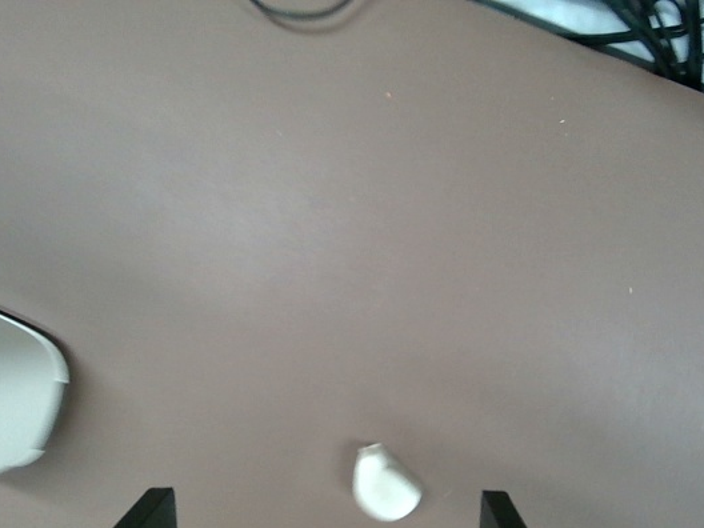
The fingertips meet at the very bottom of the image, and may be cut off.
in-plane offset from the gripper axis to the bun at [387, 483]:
Right by 3.3 cm / down by 9.8 cm.
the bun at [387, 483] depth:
44.6 cm.
